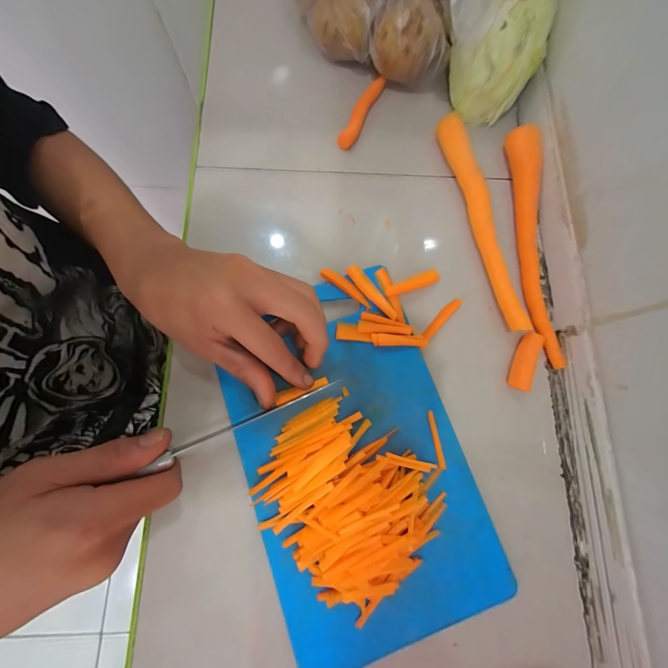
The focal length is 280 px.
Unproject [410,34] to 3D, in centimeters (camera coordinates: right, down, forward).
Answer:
(6.3, -24.6, 23.4)

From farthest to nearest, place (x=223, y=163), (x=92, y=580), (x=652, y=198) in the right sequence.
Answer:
(x=223, y=163)
(x=652, y=198)
(x=92, y=580)

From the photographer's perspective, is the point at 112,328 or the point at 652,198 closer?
the point at 652,198

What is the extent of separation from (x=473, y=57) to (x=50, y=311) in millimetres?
403

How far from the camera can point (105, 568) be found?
142mm

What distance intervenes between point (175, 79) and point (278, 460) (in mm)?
535

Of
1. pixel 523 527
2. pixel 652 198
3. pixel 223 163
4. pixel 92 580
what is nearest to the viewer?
pixel 92 580

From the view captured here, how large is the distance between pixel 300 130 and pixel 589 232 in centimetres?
25.0

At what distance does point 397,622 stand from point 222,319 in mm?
215

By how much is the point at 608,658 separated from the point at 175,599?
28.7cm

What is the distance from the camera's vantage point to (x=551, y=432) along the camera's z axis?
0.22 m

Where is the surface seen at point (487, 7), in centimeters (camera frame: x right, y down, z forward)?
(11.6, -24.6, 21.4)

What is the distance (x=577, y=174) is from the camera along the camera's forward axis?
21.8 centimetres

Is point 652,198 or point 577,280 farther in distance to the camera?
point 577,280

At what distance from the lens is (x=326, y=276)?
222 millimetres

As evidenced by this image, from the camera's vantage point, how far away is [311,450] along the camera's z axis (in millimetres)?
191

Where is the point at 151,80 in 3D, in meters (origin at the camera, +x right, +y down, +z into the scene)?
(-0.262, -0.366, 0.410)

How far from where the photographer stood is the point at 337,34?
249mm

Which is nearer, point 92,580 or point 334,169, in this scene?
point 92,580

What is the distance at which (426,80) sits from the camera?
0.27 m

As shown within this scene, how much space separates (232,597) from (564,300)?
332mm

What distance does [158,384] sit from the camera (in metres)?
0.32

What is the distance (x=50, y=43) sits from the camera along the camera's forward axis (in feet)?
1.22
